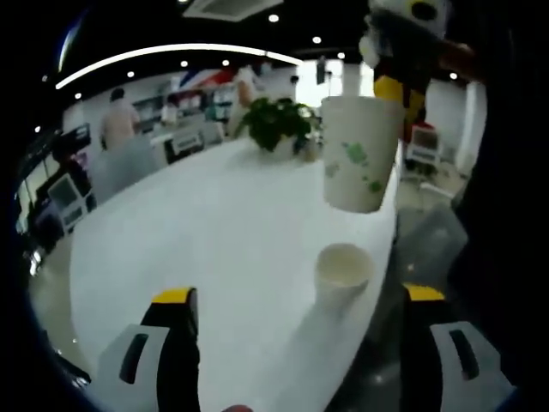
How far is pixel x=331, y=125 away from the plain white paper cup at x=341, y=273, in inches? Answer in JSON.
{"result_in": 6.8}
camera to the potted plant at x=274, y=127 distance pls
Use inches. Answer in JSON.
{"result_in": 28.5}
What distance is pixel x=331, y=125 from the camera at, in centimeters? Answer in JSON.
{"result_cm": 11.6}
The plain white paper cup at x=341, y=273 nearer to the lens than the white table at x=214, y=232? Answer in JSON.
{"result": true}
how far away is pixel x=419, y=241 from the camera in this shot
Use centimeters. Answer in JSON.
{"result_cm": 30.5}
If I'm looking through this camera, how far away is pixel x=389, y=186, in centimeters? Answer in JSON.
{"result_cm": 63.1}
